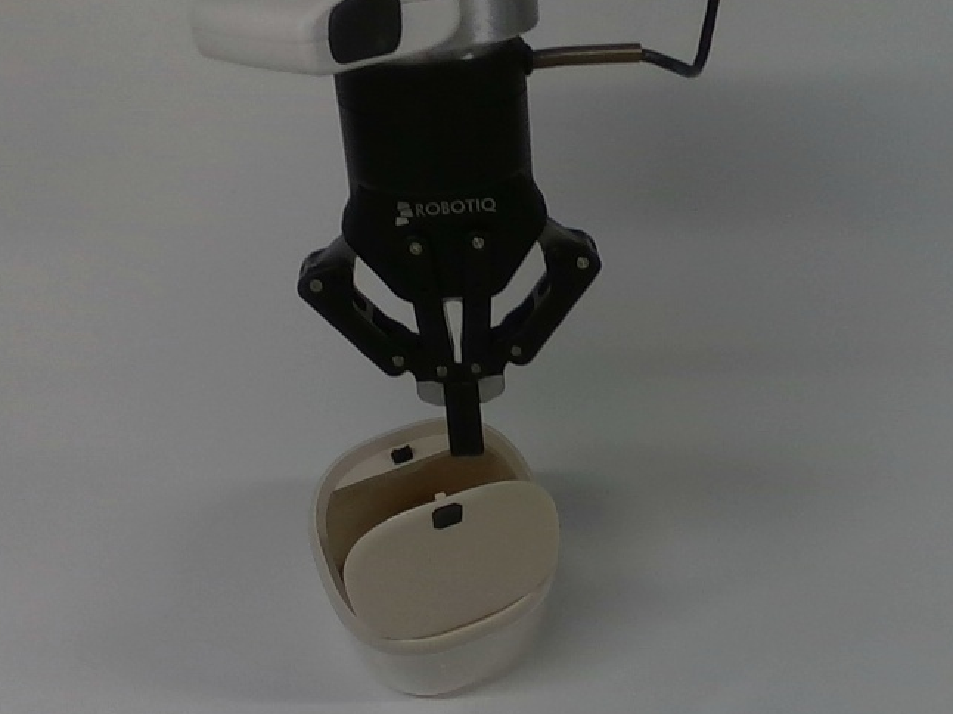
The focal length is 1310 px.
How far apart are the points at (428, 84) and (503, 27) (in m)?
0.034
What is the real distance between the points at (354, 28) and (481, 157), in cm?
7.8
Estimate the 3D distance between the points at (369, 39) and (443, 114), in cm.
5.0
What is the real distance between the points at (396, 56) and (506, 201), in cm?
7.6
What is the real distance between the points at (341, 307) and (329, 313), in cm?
0.6
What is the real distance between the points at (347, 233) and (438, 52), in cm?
8.8
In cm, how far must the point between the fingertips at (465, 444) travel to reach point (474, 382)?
3.8
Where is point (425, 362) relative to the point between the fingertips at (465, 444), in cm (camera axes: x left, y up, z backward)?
1.5, 3.6, 3.3
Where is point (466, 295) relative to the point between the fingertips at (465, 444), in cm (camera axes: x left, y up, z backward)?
-0.3, 6.2, 5.1
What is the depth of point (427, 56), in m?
0.480
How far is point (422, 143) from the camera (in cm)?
48.9
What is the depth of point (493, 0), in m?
0.469
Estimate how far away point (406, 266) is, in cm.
52.9
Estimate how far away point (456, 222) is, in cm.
53.1
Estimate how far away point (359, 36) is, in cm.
44.0
